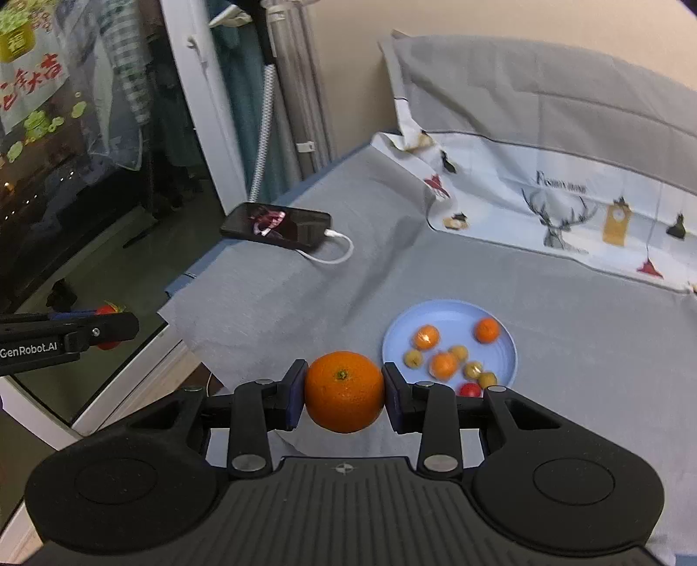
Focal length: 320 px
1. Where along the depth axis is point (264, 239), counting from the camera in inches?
17.3 inches
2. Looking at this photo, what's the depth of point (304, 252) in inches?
16.8 inches
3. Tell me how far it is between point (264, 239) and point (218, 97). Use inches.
31.2 inches
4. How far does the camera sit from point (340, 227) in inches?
19.1 inches
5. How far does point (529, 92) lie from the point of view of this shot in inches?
20.3 inches
